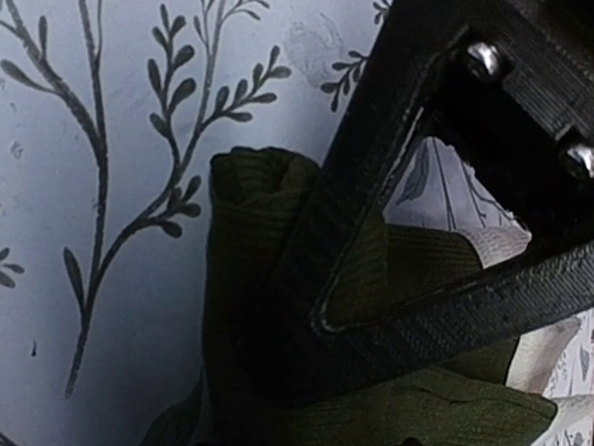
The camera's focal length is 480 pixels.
**Question:** Camera distance of point (331, 425)?
**Answer:** 8.0 cm

**Question:** Check: point (493, 296) nearer than 9 cm to camera?
**Answer:** Yes

**Question:** What distance is point (308, 265) from the camera at?
**Answer:** 7.8 cm

**Question:** Point (109, 418) vs point (546, 93): is the first one nearer the camera?
**Answer:** No

